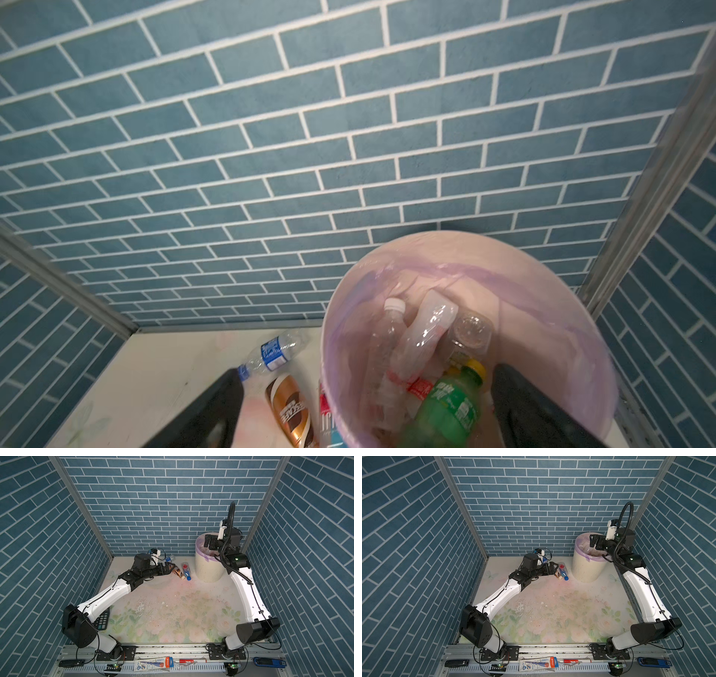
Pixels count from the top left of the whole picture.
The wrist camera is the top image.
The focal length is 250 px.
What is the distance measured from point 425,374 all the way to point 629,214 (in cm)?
40.1

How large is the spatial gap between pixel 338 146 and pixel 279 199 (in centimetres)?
14.3

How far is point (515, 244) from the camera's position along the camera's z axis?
1.551 ft

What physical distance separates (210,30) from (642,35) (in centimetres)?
48.6

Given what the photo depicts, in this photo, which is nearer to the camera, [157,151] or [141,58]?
[141,58]

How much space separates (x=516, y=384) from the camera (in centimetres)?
8.0

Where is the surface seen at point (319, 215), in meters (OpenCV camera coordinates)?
(-0.081, -0.031, 0.461)

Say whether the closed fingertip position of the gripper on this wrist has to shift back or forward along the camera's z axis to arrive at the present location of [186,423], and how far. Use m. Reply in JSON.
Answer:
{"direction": "back", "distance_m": 0.027}

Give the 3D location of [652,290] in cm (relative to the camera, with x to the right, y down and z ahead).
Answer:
(46.5, 8.3, 40.5)

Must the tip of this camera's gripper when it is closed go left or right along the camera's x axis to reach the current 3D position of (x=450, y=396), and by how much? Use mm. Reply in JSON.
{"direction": "right", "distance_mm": 110}

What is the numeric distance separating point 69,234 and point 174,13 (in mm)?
537

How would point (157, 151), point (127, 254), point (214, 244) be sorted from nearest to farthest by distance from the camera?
point (157, 151), point (214, 244), point (127, 254)

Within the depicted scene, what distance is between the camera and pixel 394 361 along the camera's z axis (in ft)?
1.25

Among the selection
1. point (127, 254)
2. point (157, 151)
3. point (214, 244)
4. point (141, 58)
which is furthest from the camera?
point (127, 254)

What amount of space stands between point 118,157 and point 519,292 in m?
0.63

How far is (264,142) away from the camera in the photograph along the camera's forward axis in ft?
1.24

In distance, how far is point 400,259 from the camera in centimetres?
37.2

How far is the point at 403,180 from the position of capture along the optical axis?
0.41 meters

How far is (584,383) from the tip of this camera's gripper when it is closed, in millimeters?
259

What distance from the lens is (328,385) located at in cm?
23.6

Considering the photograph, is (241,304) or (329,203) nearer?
(329,203)

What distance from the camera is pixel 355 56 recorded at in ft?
1.00

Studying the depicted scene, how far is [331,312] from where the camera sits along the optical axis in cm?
29.1

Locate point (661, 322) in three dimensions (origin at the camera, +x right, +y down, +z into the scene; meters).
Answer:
(0.466, 0.127, 0.394)

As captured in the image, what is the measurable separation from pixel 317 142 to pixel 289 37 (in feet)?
0.39

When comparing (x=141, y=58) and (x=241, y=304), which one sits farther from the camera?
(x=241, y=304)

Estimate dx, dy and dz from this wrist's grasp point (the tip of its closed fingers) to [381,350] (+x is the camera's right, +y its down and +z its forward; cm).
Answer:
(2.7, 11.3, 28.8)
